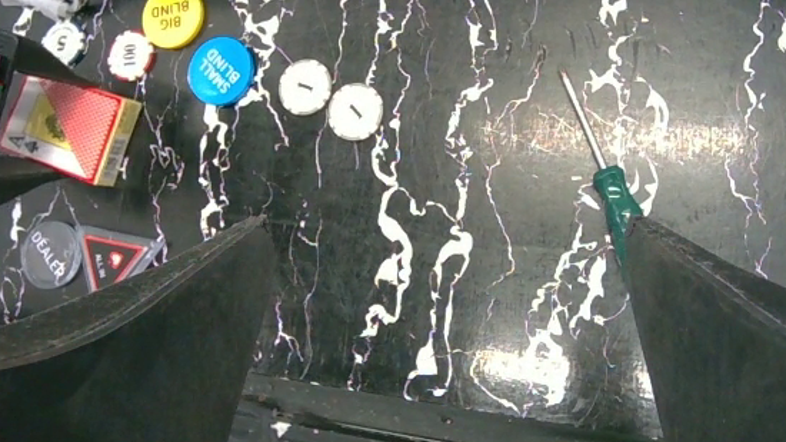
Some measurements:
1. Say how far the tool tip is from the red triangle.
~0.397 m
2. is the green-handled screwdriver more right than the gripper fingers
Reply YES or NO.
YES
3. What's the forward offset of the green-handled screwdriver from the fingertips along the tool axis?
~0.129 m
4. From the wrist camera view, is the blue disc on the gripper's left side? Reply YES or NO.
YES
